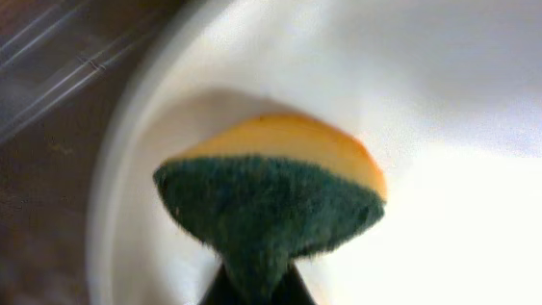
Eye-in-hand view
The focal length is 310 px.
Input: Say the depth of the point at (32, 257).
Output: 10.8cm
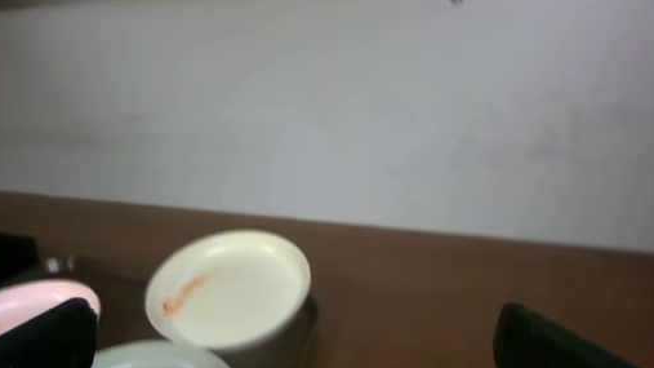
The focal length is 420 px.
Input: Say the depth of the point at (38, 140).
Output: 78.1cm
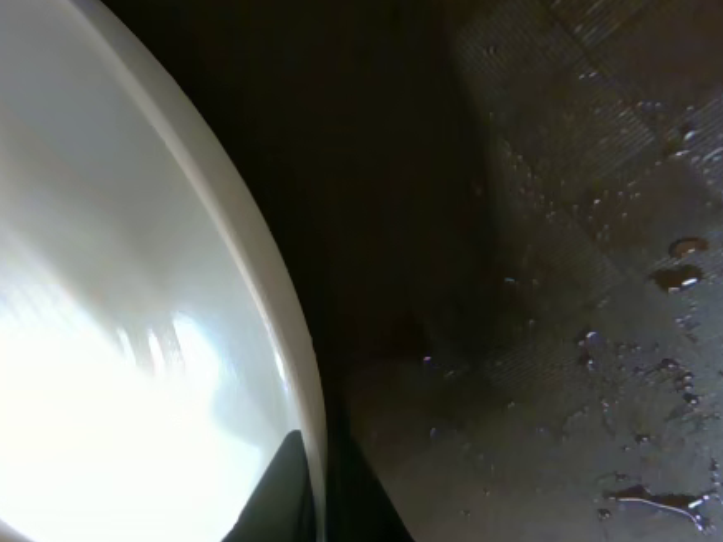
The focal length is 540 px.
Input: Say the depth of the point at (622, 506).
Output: 8.9cm
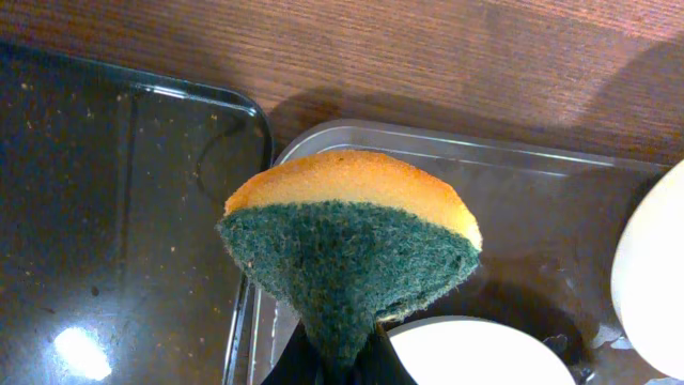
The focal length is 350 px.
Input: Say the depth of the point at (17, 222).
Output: 20.1cm
